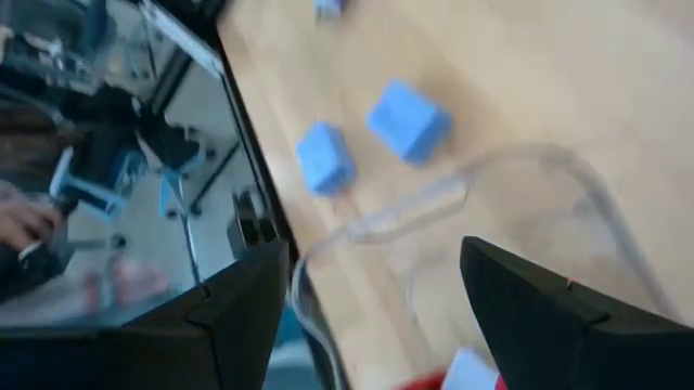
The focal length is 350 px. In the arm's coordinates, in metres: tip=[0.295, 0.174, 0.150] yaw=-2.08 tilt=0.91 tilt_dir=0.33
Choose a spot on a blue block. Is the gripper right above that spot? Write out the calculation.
Blue block: pixel (408, 120)
Where the gripper would land: (538, 257)
Error right in the picture ≈ -0.075 m
Error up in the picture ≈ 0.106 m
Picture right, in the arm's axes = (cos(yaw), sin(yaw)) = (cos(-2.08), sin(-2.08)) = (-0.487, -0.873)
Picture up, in the arm's axes = (-sin(yaw), cos(yaw)) = (0.873, -0.487)
Move = error right · picture right + error up · picture up = -0.075 · (-0.487, -0.873) + 0.106 · (0.873, -0.487) = (0.129, 0.014) m
New position = tip + move = (0.295, 0.174) + (0.129, 0.014) = (0.424, 0.188) m
Length of the move = √(0.129² + 0.014²) = 0.130 m
Lined up (within 0.02 m)? 0.130 ≥ 0.02, so no
